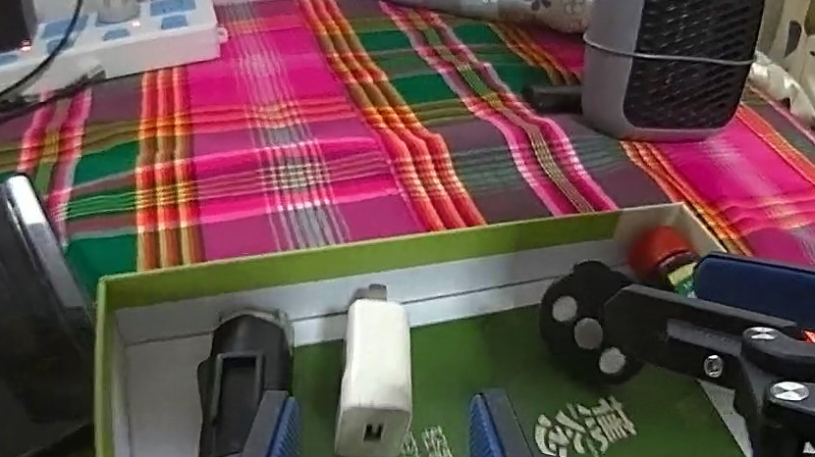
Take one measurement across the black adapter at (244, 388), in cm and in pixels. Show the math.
Physical size ≈ 2.8 cm
Edges: (199, 388), (290, 388)
Size in the image = 290 - 199 = 91 px
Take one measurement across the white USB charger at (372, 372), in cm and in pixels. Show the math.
Physical size ≈ 2.0 cm
Edges: (343, 370), (411, 376)
Size in the image = sqrt((411 - 343)^2 + (376 - 370)^2) = 68 px
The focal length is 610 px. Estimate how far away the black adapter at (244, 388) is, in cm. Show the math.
Distance = focal length * physical size / size in the image = 610 * 2.8 / 91 = 18.8 cm
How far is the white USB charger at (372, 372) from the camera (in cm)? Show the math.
Distance = focal length * physical size / size in the image = 610 * 2.0 / 68 = 17.9 cm
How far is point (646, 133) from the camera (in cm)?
33.6
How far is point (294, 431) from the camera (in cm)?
11.2
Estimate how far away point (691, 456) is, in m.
0.193
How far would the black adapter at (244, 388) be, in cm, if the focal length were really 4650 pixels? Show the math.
Distance = focal length * physical size / size in the image = 4650 * 2.8 / 91 = 143.1 cm
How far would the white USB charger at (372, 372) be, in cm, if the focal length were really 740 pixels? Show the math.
Distance = focal length * physical size / size in the image = 740 * 2.0 / 68 = 21.8 cm
